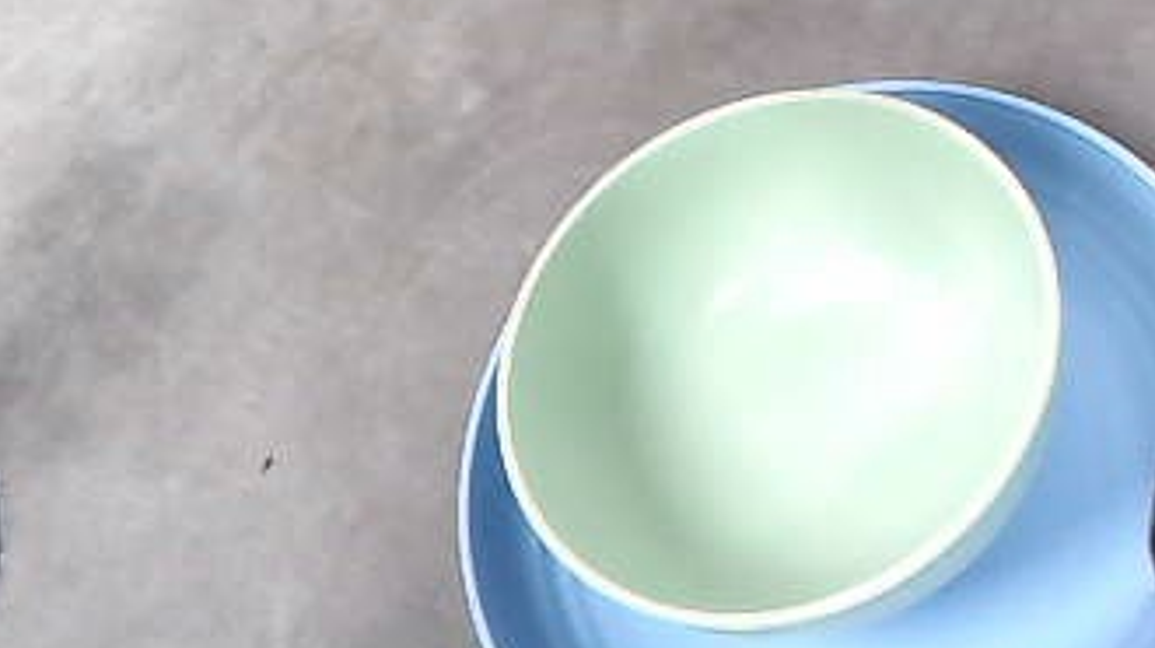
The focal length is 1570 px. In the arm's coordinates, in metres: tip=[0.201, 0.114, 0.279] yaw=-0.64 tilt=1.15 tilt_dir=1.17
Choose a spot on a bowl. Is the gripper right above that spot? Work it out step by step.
Bowl: at (775, 362)
Going straight down, the gripper lands: below the picture
Gap right in the picture: about -0.066 m
Gap up in the picture: about 0.170 m
Picture right, in the arm's axes = (cos(yaw), sin(yaw)) = (cos(-0.64), sin(-0.64)) = (0.802, -0.597)
Picture up, in the arm's axes = (-sin(yaw), cos(yaw)) = (0.597, 0.802)
Move = gap right * picture right + gap up * picture up = -0.066 * (0.802, -0.597) + 0.170 * (0.597, 0.802) = (0.049, 0.176) m
Goal = tip + move = (0.201, 0.114) + (0.049, 0.176) = (0.250, 0.290) m
Length of the move = sqrt(0.049^2 + 0.176^2) = 0.183 m
Lined up (within 0.02 m)? 0.183 >= 0.02, so no
